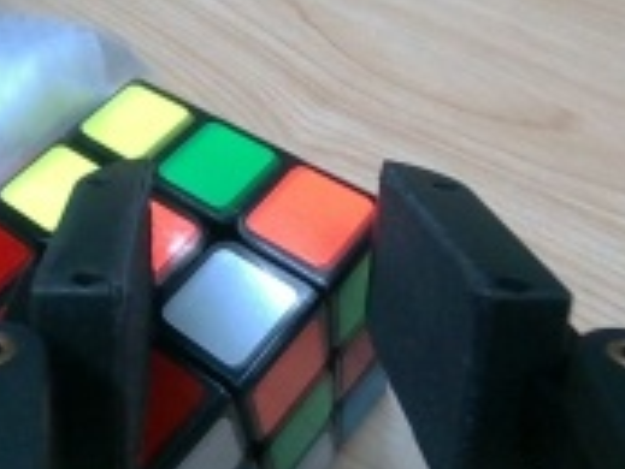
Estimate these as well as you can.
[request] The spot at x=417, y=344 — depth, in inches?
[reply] 3.4 inches
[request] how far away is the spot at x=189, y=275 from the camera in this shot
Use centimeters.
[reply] 9.2 centimeters
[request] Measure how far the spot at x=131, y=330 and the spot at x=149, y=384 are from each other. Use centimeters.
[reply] 1.3 centimeters
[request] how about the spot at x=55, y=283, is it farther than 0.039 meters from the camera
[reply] yes
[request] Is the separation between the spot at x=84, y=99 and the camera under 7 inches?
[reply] yes
